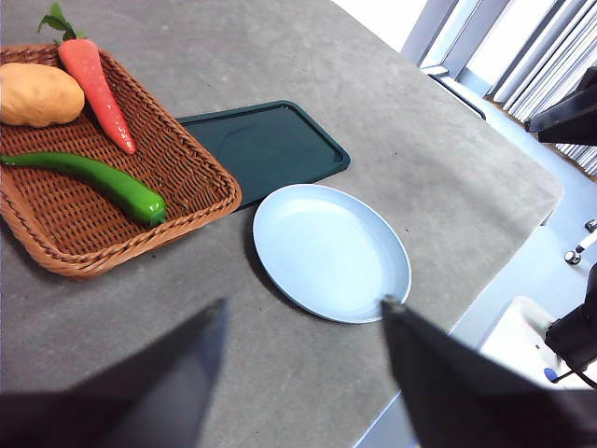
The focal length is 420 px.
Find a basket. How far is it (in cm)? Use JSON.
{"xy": [201, 169], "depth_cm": 45.4}
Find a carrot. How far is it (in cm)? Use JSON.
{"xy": [92, 75], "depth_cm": 46.9}
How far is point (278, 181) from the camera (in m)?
0.56
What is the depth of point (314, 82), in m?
0.80
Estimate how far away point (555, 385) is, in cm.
49.6
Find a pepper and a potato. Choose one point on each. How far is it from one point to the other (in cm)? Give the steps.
Pepper: pixel (89, 176), depth ≈ 41.0 cm
Potato: pixel (36, 92), depth ≈ 42.2 cm
Offset across the image ≈ 10.3 cm
Depth offset = 42.2 - 41.0 = 1.2 cm
Distance = sqrt(offset across the image^2 + depth offset^2) = sqrt(10.3^2 + 1.2^2) = 10.4 cm
